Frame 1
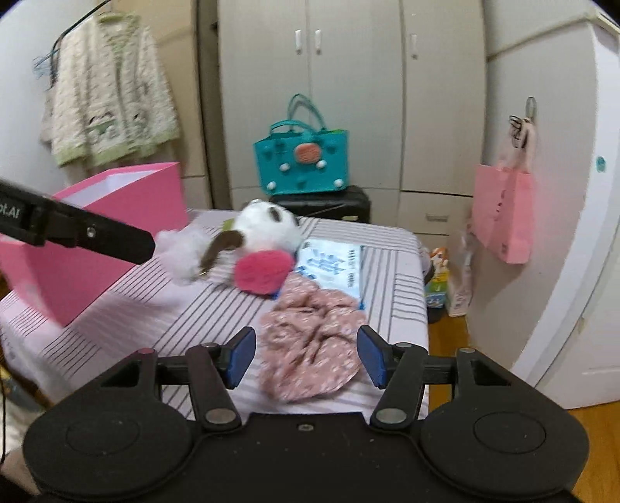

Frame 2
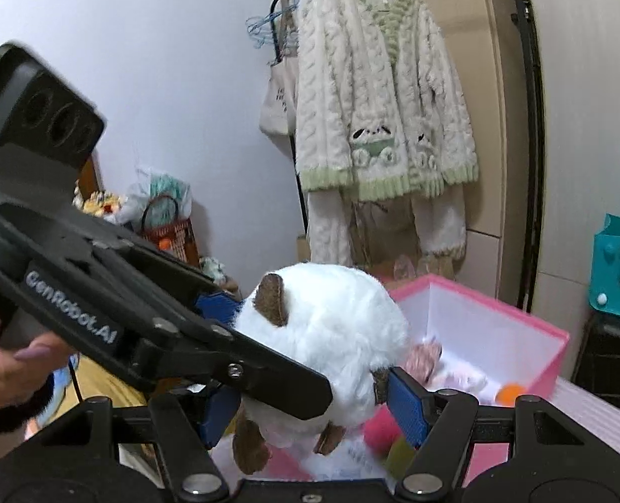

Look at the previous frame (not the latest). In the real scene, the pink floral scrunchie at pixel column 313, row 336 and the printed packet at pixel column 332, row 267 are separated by 11.4 cm, point to point.
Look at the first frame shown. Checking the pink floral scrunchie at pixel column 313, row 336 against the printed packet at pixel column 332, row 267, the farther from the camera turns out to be the printed packet.
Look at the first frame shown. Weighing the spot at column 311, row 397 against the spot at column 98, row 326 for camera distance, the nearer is the spot at column 311, row 397.
